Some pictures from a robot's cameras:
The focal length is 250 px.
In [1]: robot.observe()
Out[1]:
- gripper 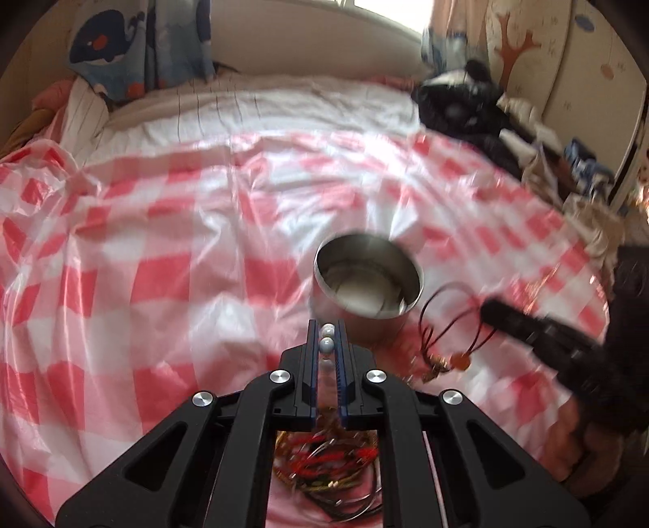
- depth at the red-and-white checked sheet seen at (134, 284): 17.6 centimeters.
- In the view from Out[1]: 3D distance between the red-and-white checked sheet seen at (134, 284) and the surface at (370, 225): 27.2 centimeters.
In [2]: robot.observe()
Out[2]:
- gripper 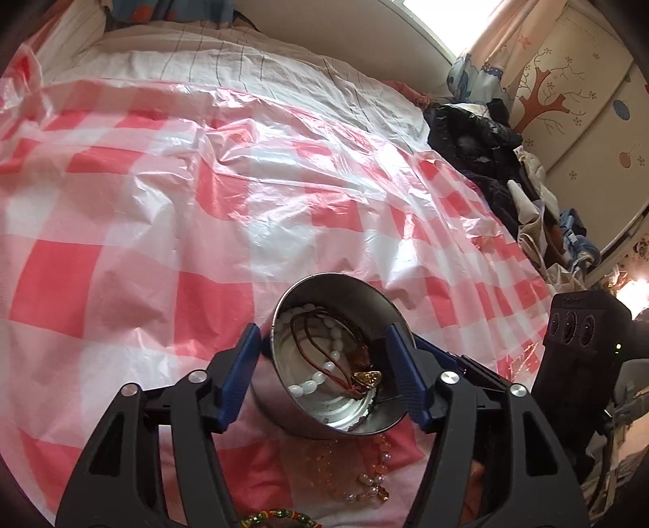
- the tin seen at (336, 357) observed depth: 15.6 centimeters.
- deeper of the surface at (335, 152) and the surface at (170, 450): The surface at (335, 152).
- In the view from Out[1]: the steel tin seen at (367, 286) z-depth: 24.5 centimeters.
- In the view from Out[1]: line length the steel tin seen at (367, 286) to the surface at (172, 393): 19.7 centimeters.
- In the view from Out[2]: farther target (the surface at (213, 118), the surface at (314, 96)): The surface at (314, 96).
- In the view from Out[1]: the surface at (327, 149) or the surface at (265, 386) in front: The surface at (265, 386).
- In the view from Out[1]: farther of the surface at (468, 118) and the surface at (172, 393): The surface at (468, 118).
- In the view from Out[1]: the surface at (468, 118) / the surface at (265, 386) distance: 89.8 centimeters.
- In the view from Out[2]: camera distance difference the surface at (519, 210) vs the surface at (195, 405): 47.0 centimeters.
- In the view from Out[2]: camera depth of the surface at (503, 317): 31.0 centimeters.
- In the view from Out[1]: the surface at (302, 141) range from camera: 45.0 centimeters.
